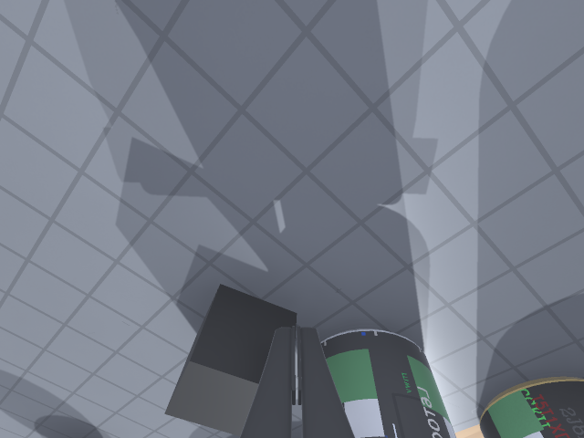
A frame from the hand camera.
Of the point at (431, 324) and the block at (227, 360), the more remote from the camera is the point at (431, 324).
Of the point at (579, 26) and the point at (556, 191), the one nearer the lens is the point at (579, 26).
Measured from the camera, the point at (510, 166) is eleven centimetres away.
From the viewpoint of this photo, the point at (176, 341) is sixteen centimetres away.
